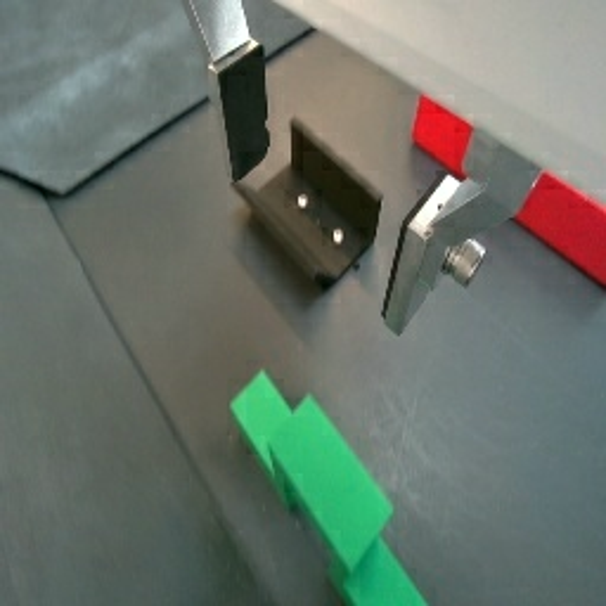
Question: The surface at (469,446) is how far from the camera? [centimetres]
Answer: 28.7

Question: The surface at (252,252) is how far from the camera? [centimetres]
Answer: 37.6

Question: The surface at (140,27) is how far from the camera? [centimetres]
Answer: 44.3

